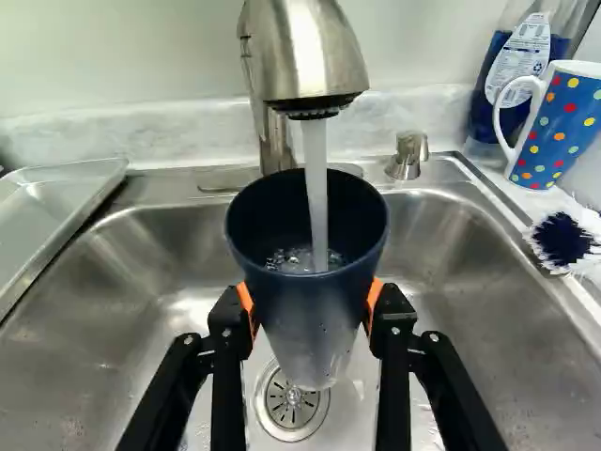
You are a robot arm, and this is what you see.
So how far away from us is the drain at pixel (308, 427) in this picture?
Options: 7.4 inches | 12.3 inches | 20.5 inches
12.3 inches

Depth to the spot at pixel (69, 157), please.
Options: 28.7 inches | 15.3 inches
15.3 inches

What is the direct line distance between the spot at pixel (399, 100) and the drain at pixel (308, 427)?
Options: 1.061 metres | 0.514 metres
0.514 metres

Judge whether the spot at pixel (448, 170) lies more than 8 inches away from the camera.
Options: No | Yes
Yes

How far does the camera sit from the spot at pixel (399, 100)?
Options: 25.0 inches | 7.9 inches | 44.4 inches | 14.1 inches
14.1 inches

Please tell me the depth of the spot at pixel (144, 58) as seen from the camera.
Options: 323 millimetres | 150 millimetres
323 millimetres

